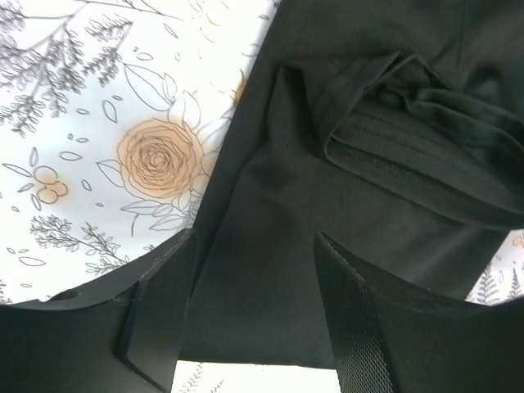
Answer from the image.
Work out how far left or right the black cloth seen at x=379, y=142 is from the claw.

6.0 cm right

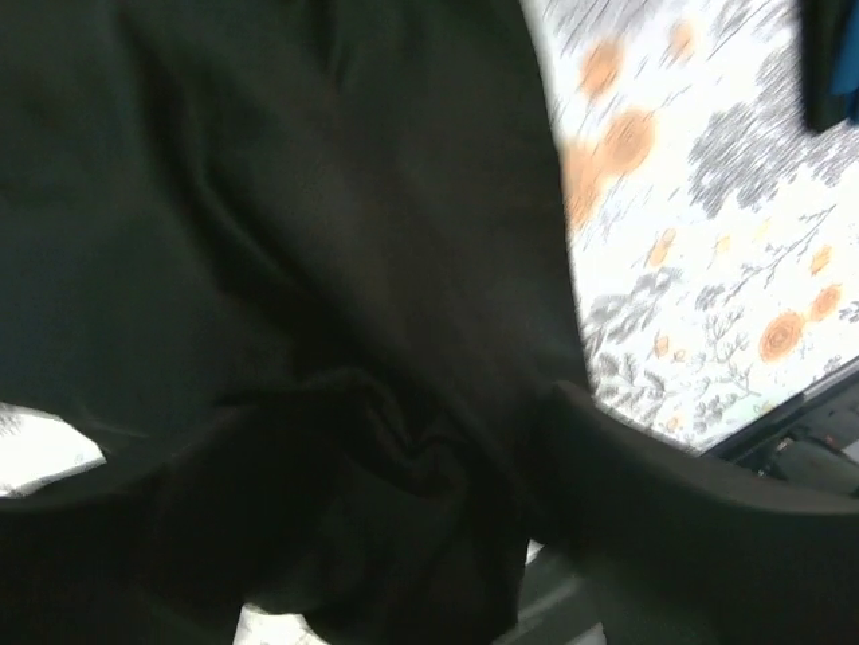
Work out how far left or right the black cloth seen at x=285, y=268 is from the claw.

3.9 cm left

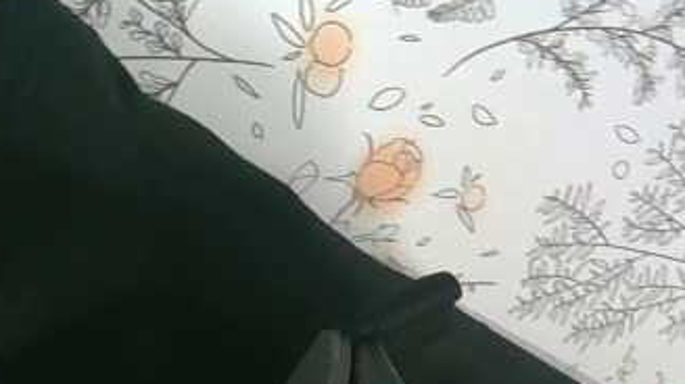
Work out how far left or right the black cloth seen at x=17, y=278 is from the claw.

6.9 cm left

